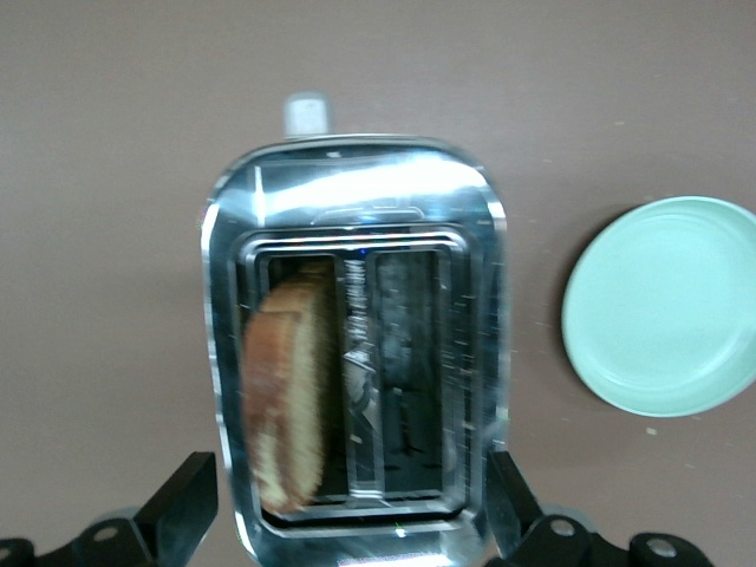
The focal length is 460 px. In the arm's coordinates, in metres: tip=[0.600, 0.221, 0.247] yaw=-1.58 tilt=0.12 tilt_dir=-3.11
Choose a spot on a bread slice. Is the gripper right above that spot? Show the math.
Bread slice: pixel (289, 341)
Going straight down, the gripper lands at: (361, 377)
Error right in the picture ≈ -0.027 m
Error up in the picture ≈ 0.033 m
Picture right, in the arm's axes = (cos(yaw), sin(yaw)) = (cos(-1.58), sin(-1.58)) = (-0.009, -1.000)
Picture up, in the arm's axes = (-sin(yaw), cos(yaw)) = (1.000, -0.009)
Move = error right * picture right + error up * picture up = -0.027 * (-0.009, -1.000) + 0.033 * (1.000, -0.009) = (0.033, 0.027) m
New position = tip + move = (0.600, 0.221) + (0.033, 0.027) = (0.633, 0.248) m
Length of the move = sqrt(0.033^2 + 0.027^2) = 0.043 m
Lined up (within 0.02 m)? 0.043 >= 0.02, so no
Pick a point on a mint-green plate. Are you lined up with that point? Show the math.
Mint-green plate: pixel (659, 306)
Going straight down, the gripper lands at: (361, 377)
Error right in the picture ≈ 0.265 m
Error up in the picture ≈ -0.013 m (as if seen from straight overhead; perspective puts the point's pixel above the landing spot)
Picture right, in the arm's axes = (cos(yaw), sin(yaw)) = (cos(-1.58), sin(-1.58)) = (-0.009, -1.000)
Picture up, in the arm's axes = (-sin(yaw), cos(yaw)) = (1.000, -0.009)
Move = error right * picture right + error up * picture up = 0.265 * (-0.009, -1.000) + (-0.013) * (1.000, -0.009) = (-0.015, -0.265) m
New position = tip + move = (0.600, 0.221) + (-0.015, -0.265) = (0.585, -0.044) m
Length of the move = sqrt((-0.015)^2 + (-0.265)^2) = 0.265 m
Lined up (within 0.02 m)? 0.265 >= 0.02, so no
